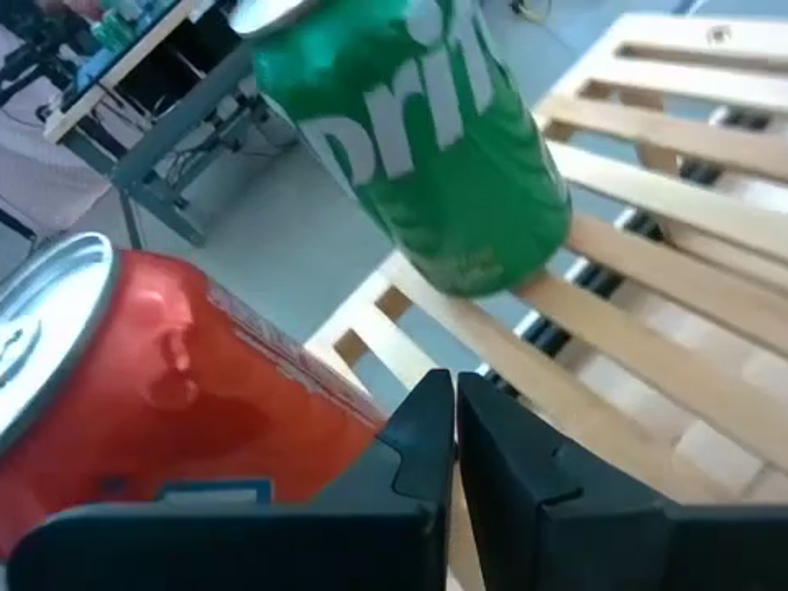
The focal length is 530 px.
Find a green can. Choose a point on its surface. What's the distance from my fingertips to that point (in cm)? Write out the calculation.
Where the fingertips would meet: pixel (454, 393), depth: about 11.0 cm
Green can: pixel (384, 76), depth: about 13.1 cm
Forward = object depth - fingertip depth = 13.1 - 11.0 = 2.1 cm
Right of the fingertips: about -1.5 cm
Down from the fingertips: about -7.5 cm
Straight-line distance = sqrt(forward^2 + right^2 + down^2) = sqrt(2.1^2 + (-1.5)^2 + (-7.5)^2) = 7.9 cm
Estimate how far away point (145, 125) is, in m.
2.671
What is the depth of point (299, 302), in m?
2.018
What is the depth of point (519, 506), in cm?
6.4
